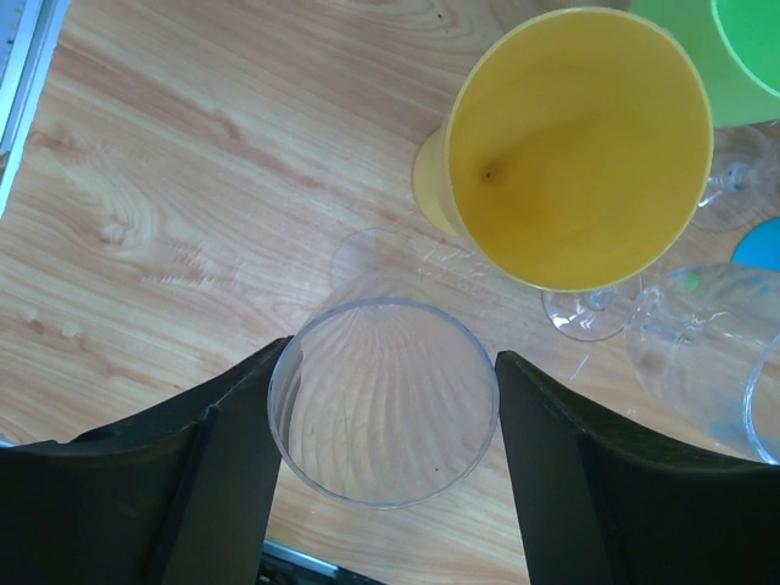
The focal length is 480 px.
Query: If the green cup located at (744, 72) were slid straight toward the yellow cup located at (569, 155), would it move left or right across the image?
Result: left
Query: On the horizontal interval spanning the centers of the yellow cup located at (569, 155) and the green cup located at (744, 72), which end, right or left, is the green cup located at (744, 72) at?
Result: right
